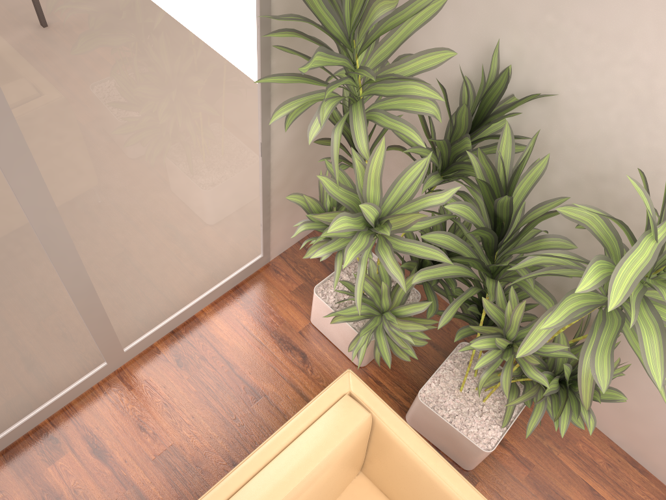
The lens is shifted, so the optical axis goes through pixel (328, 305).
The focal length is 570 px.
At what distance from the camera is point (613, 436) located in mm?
2990

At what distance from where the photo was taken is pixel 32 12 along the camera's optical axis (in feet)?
4.90

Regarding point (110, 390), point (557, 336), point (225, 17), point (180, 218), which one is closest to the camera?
point (225, 17)

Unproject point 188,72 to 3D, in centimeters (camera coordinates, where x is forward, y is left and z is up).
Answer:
(201, 49, 81)

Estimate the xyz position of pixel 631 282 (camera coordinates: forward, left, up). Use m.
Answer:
(1.29, -0.68, 0.05)

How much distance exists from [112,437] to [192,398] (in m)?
0.42

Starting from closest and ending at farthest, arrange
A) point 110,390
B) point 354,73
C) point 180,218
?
point 354,73
point 180,218
point 110,390

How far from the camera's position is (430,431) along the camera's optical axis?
2.84m

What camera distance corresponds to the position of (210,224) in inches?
107

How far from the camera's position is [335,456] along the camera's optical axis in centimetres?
202

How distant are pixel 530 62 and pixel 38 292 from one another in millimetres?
2039

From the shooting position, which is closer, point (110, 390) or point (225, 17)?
point (225, 17)

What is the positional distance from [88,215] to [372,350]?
1522 mm

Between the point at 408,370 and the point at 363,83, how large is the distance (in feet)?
5.35

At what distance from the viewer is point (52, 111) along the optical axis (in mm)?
1723

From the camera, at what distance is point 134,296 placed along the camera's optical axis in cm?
266

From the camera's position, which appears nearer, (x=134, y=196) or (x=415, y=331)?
(x=134, y=196)

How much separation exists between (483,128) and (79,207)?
1.53 meters

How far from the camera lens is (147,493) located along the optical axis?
8.76 feet

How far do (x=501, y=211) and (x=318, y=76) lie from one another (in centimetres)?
113

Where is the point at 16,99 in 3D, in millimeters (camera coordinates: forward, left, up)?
(1620, 881, 580)

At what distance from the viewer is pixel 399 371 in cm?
312
